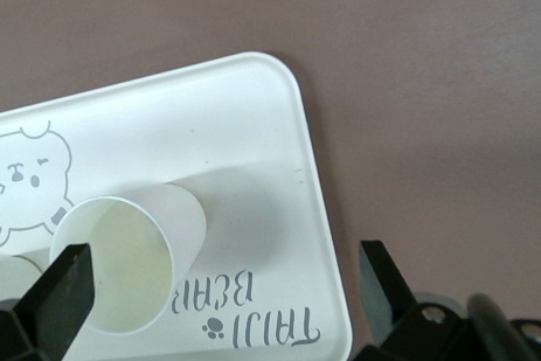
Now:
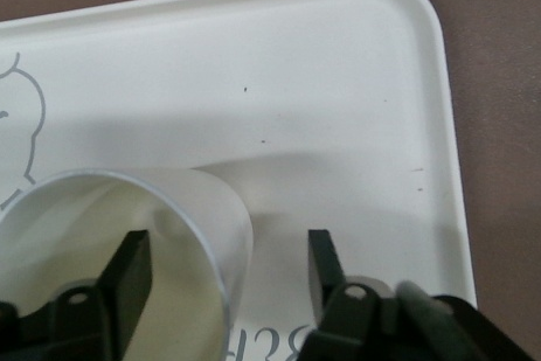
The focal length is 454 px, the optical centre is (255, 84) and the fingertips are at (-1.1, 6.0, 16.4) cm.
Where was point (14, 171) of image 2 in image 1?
[57, 196]
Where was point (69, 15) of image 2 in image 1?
[76, 96]
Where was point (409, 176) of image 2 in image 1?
[294, 175]
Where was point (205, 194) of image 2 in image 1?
[167, 199]
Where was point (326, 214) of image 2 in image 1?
[248, 202]
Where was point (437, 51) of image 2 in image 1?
[298, 100]
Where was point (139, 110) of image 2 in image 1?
[129, 150]
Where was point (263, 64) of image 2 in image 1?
[201, 115]
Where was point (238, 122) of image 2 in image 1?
[191, 151]
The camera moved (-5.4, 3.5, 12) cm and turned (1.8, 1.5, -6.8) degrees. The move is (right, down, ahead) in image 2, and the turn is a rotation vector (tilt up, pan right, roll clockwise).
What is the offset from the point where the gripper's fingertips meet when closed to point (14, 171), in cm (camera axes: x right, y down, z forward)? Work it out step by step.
Match in image 1: (57, 196)
Lens distortion: small, but there's too little parallax to triangulate reliably
Depth ≈ 22.3 cm
Right of the camera = (x - centre x) * depth / focal length = (14 - 255) * 22.3 / 454 = -11.8 cm
Down from the camera = (y - centre y) * depth / focal length = (171 - 84) * 22.3 / 454 = 4.3 cm
From the fingertips = (right, down, depth) - fingertips = (-11.8, 4.3, 22.3) - (-1.1, 6.0, 16.4) = (-10.7, -1.7, 5.9) cm
Between the fingers? no
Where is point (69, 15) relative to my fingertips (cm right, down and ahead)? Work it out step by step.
Match in image 1: (76, 96)
Lens distortion: small
Without the rotation = (76, 96) rotated by (-1.8, -1.5, 6.8) degrees = (61, 88)
Disparity in y = 88 - 15 = 73 px
Pixels from centre = 88 - 84 = 4 px
Depth = (focal length * move down - pixels from centre * move ahead) / disparity = (454 * 3.5 - 4 * 12) / 73 = (1589 - 48) / 73 = 1541 / 73 = 21.1 cm
Right of the camera = (x - centre x) * depth / focal length = (69 - 255) * 21.1 / 454 = -8.6 cm
Down from the camera = (y - centre y) * depth / focal length = (15 - 84) * 21.1 / 454 = -3.2 cm
From the fingertips = (right, down, depth) - fingertips = (-8.6, -3.2, 21.1) - (-1.1, 6.0, 16.4) = (-7.5, -9.2, 4.7) cm
Between the fingers? no
